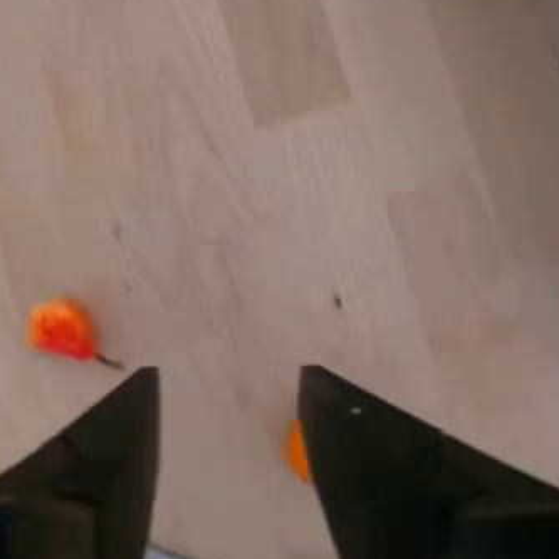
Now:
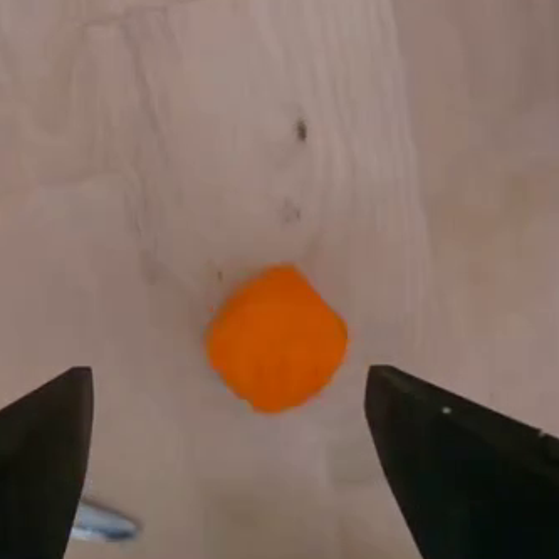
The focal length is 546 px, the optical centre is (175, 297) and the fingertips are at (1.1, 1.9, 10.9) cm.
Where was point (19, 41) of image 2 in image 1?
[152, 257]
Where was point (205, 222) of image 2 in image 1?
[277, 363]
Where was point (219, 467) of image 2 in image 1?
[299, 540]
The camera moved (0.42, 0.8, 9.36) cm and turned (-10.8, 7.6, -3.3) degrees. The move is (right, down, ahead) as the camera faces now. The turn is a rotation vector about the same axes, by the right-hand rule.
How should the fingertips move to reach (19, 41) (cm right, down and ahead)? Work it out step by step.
Same point in image 1: (152, 257)
Lens distortion: small
With the camera's turn undone = (152, 257) rotated by (10.8, -7.6, 3.3) degrees = (82, 146)
Disparity in y = 146 − 41 = 105 px
Pixels from centre = 146 − 297 = -151 px
Depth = (focal length × move down − pixels from centre × move ahead) / disparity = (546 × 0.8 − (-151) × 9.36) / 105 = (436.8 − (-1413.36)) / 105 = 1850.16 / 105 = 17.6 cm
Right of the camera = (x − centre x) × depth / focal length = (19 − 175) × 17.6 / 546 = -5.0 cm
Down from the camera = (y − centre y) × depth / focal length = (41 − 297) × 17.6 / 546 = -8.3 cm
From the fingertips = (right, down, depth) − fingertips = (-5.0, -8.3, 17.6) − (1.1, 1.9, 10.9) = (-6.1, -10.2, 6.7) cm
Between the fingers? no
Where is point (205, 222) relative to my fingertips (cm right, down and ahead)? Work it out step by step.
Same point in image 1: (277, 363)
Lens distortion: small
With the camera's turn undone = (277, 363) rotated by (10.8, -7.6, 3.3) degrees = (202, 263)
Disparity in y = 263 − 222 = 41 px
Pixels from centre = 263 − 297 = -34 px
Depth = (focal length × move down − pixels from centre × move ahead) / disparity = (546 × 0.8 − (-34) × 9.36) / 41 = (436.8 − (-318.24)) / 41 = 755.04 / 41 = 18.4 cm
Right of the camera = (x − centre x) × depth / focal length = (205 − 175) × 18.4 / 546 = 1.0 cm
Down from the camera = (y − centre y) × depth / focal length = (222 − 297) × 18.4 / 546 = -2.5 cm
From the fingertips = (right, down, depth) − fingertips = (1.0, -2.5, 18.4) − (1.1, 1.9, 10.9) = (-0.1, -4.4, 7.5) cm
Between the fingers? no
